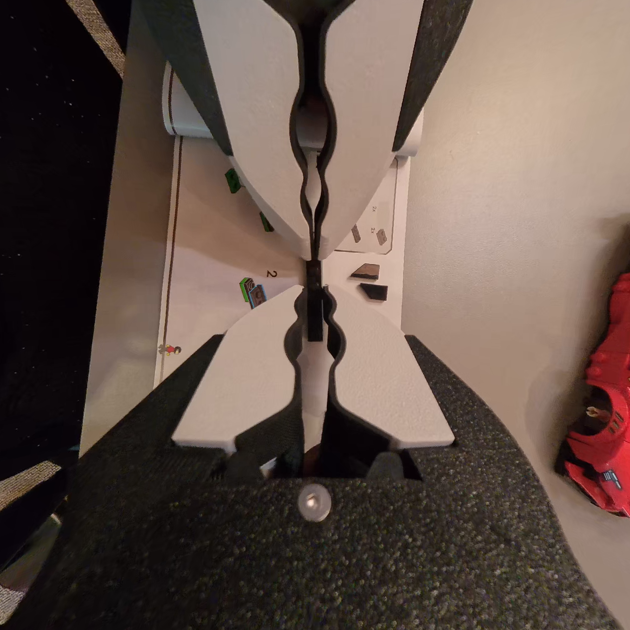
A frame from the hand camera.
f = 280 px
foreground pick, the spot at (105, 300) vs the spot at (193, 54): the spot at (193, 54)
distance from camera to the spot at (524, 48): 15.6 centimetres
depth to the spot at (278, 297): 11.6 centimetres
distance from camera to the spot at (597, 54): 15.7 centimetres
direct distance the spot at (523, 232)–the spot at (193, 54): 17.1 centimetres
